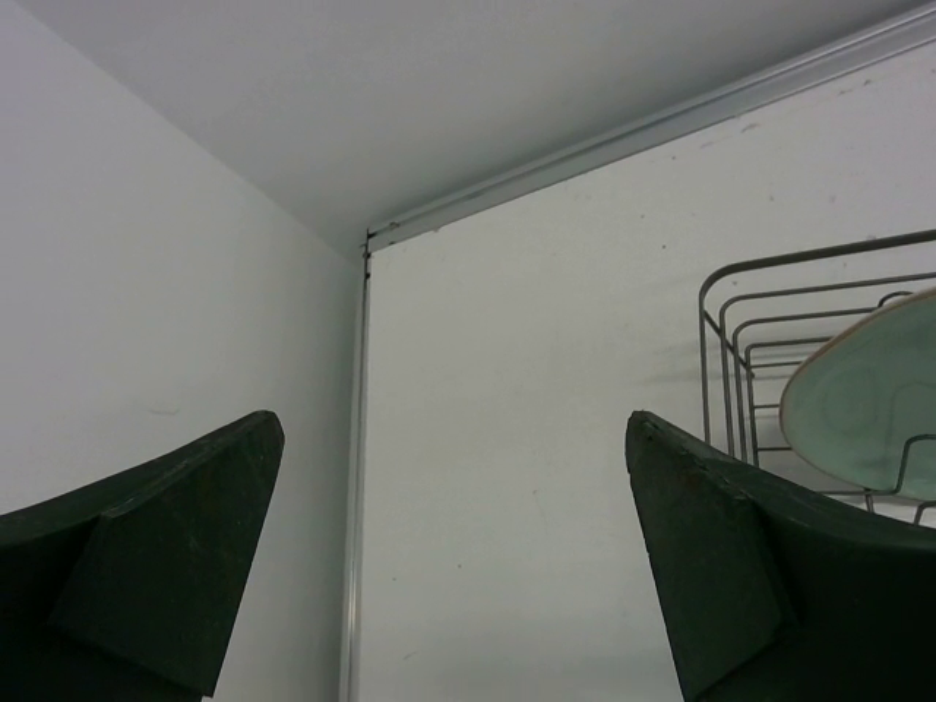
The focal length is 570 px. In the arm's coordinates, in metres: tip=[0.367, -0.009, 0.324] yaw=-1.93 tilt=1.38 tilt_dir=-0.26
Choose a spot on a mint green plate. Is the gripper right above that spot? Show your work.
Mint green plate: pixel (863, 395)
Spot straight below the gripper: (674, 562)
Offset right in the picture: about 0.122 m
Offset up in the picture: about 0.056 m
Picture right, in the arm's axes = (cos(yaw), sin(yaw)) = (cos(-1.93), sin(-1.93)) = (-0.352, -0.936)
Picture up, in the arm's axes = (-sin(yaw), cos(yaw)) = (0.936, -0.352)
Move = offset right * picture right + offset up * picture up = 0.122 * (-0.352, -0.936) + 0.056 * (0.936, -0.352) = (0.009, -0.134) m
Target = tip + move = (0.367, -0.009) + (0.009, -0.134) = (0.376, -0.143) m
Length of the move = sqrt(0.009^2 + (-0.134)^2) = 0.134 m
Lined up (within 0.02 m)? 0.134 >= 0.02, so no
